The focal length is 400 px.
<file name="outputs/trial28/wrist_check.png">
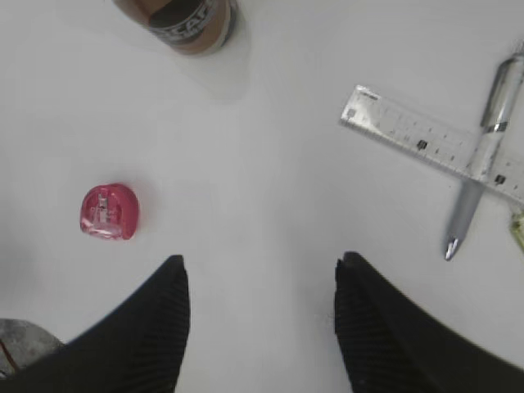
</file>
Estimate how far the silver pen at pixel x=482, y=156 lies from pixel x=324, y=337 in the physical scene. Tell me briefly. About 16.0cm.
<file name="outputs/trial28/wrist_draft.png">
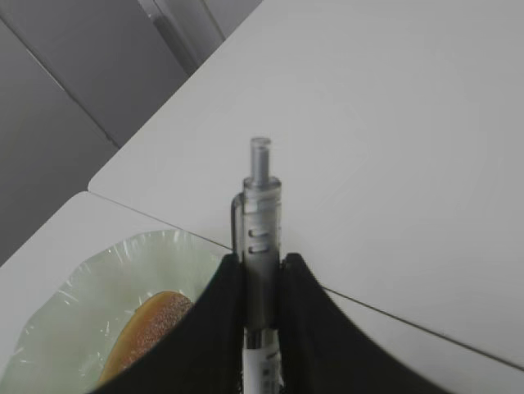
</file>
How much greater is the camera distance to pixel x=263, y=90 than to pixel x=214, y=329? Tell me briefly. By about 55.0cm.
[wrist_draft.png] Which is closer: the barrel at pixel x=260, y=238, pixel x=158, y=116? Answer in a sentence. It looks like the barrel at pixel x=260, y=238 is nearer.
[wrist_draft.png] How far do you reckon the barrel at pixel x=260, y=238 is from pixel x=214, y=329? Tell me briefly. About 3.4cm, straight-line.
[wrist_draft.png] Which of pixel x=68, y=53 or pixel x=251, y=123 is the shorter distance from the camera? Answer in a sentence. Pretty sure it's pixel x=251, y=123.
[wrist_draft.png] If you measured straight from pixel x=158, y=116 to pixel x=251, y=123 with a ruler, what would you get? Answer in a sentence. I get 25.1cm.
